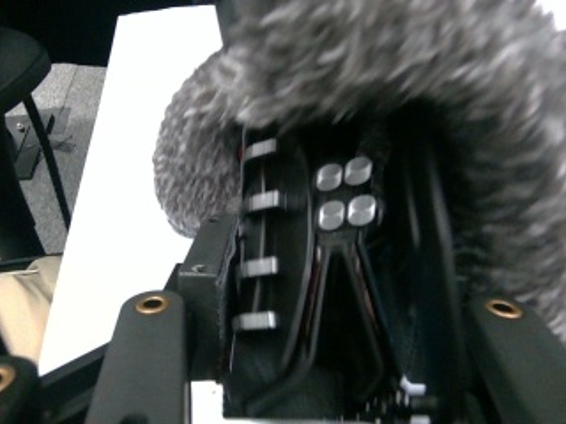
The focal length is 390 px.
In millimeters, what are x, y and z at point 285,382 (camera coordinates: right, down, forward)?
(0, 34, 76)

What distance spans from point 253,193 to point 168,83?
0.896 ft

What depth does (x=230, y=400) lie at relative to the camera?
0.261ft

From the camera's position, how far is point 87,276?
0.689 feet

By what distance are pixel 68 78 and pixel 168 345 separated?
1659 millimetres

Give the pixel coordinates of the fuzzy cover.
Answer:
(437, 80)

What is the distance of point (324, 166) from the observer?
7.7cm

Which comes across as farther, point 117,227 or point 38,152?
point 38,152

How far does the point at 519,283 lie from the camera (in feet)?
0.279

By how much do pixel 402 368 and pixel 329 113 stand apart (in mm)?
49

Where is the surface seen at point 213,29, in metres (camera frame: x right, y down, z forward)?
(-0.069, -0.180, 0.373)

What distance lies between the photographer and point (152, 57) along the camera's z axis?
342mm

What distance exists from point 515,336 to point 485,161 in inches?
1.25

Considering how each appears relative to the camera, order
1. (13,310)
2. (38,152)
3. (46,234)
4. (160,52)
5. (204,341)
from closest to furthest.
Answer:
1. (204,341)
2. (13,310)
3. (160,52)
4. (46,234)
5. (38,152)

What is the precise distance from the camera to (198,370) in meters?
0.077

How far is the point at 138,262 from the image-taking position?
0.217m

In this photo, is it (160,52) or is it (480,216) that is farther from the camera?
(160,52)

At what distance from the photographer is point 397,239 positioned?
0.074 m
